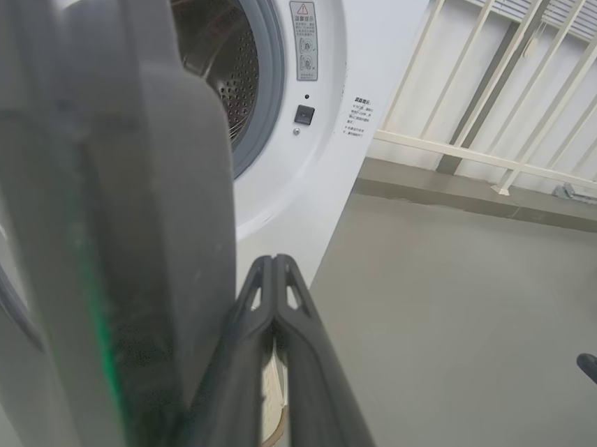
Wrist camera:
How much larger is the depth of the spot at (570, 97) than that of the spot at (540, 340), in centimetres? Reply in plain English.
61.9 cm, approximately.
Say the depth of the spot at (390, 386). Give it in centimetres. Reply in plain English.
Looks like 72.5 cm.
In this picture, how far from the camera is the spot at (439, 134), in centimetres? Reply in plain English.
167.9 cm.
